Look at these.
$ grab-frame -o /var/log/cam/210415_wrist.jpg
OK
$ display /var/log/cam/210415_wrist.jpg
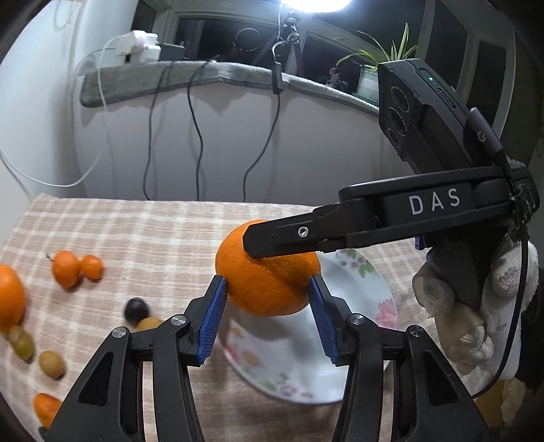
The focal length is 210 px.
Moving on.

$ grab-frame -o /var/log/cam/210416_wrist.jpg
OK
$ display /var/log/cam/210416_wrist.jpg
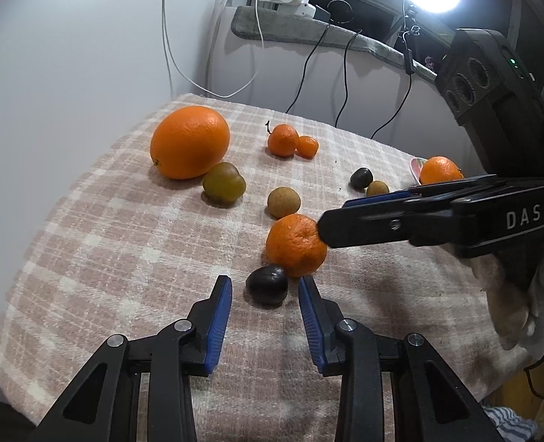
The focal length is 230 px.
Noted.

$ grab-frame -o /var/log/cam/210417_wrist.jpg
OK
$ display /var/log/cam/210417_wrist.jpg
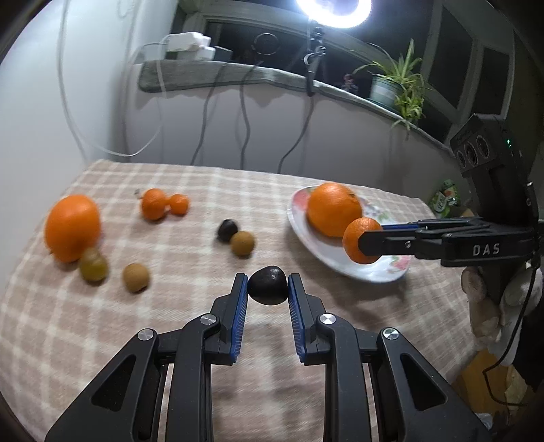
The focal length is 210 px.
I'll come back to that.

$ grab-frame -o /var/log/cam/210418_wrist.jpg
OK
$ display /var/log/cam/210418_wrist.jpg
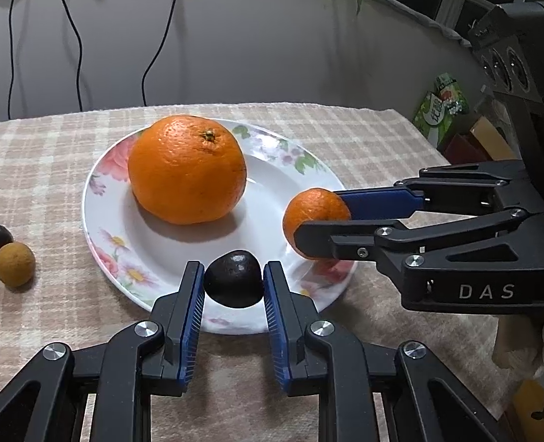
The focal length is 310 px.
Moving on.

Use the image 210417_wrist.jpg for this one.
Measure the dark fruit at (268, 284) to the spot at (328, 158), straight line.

0.540 metres

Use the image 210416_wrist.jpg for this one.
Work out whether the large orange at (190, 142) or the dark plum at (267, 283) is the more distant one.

The large orange

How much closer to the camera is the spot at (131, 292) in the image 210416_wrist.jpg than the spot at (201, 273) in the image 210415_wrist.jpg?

0.086 metres

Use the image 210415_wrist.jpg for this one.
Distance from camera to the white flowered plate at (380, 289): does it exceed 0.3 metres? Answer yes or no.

No

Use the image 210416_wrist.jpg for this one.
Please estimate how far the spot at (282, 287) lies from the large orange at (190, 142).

0.126 metres

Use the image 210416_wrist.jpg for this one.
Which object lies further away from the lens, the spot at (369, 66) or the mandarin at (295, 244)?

The spot at (369, 66)

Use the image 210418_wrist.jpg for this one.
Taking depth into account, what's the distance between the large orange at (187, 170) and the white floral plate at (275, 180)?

0.094 metres

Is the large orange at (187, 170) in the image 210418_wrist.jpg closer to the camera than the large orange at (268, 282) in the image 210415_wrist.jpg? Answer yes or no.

No

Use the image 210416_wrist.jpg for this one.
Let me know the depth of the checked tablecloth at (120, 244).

0.132 metres

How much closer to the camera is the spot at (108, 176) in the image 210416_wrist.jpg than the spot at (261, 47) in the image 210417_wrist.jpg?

0.715 metres

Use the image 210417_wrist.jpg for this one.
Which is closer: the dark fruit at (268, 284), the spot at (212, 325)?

The spot at (212, 325)

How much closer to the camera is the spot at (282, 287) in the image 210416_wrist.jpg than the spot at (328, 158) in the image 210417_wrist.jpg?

0.447 metres

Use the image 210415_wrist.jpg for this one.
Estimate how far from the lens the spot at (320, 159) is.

0.474 metres

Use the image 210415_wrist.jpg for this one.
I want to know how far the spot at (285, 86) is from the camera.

0.330 metres

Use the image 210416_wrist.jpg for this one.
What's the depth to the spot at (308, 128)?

0.327 metres

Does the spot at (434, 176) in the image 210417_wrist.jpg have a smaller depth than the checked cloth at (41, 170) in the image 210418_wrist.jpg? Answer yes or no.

No

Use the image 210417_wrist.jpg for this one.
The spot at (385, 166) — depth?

0.608 metres

